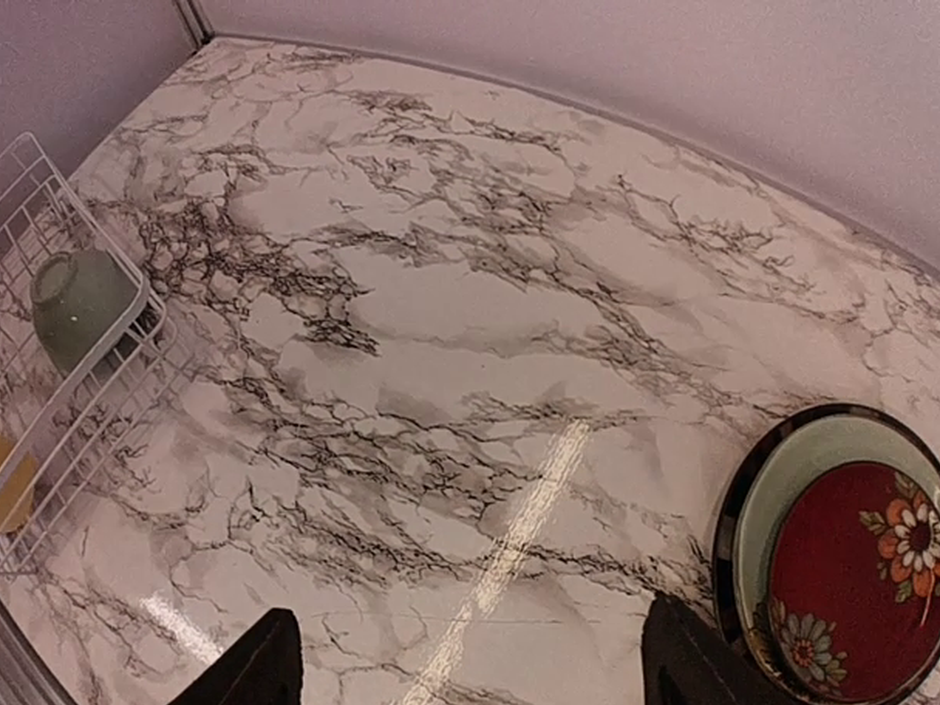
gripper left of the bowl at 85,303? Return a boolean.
false

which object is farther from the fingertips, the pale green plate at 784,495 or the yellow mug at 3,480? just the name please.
the yellow mug

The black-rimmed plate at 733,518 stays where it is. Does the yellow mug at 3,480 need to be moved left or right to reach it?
right

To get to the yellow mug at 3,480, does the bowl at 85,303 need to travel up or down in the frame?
down

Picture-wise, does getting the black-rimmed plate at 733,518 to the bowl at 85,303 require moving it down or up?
up

